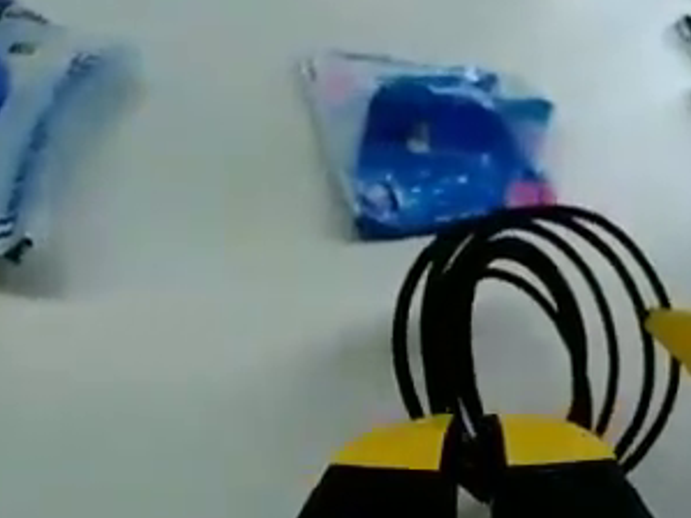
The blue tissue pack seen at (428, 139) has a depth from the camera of 0.240 m.
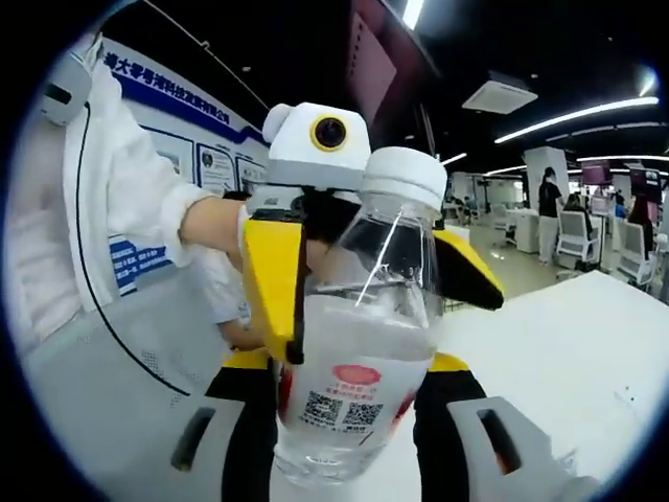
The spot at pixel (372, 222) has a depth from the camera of 0.075 m.
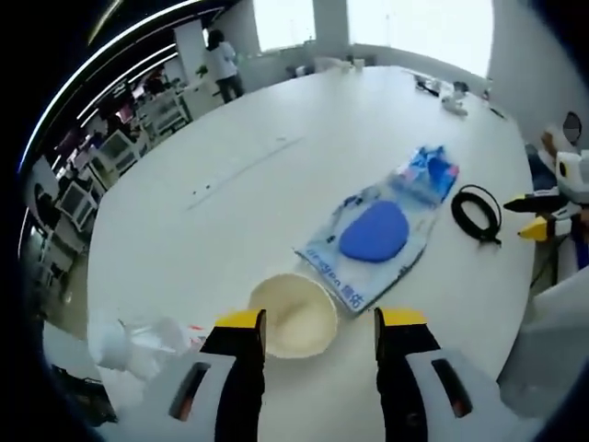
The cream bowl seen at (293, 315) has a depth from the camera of 0.196 m.
